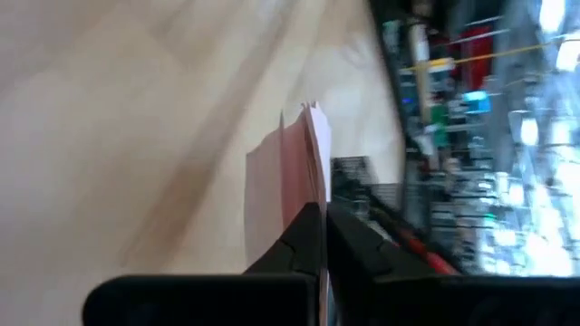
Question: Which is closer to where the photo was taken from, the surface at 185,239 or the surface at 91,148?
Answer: That would be the surface at 91,148.

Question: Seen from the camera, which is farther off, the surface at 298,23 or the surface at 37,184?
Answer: I think the surface at 298,23.

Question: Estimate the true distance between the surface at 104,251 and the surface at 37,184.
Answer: Estimated: 1.5 inches.

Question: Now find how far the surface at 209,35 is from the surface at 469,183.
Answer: Straight line: 119.5 inches.

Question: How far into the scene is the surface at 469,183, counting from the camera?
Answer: Depth: 105.8 inches.

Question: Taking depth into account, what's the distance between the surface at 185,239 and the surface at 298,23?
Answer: Looks like 9.2 inches.

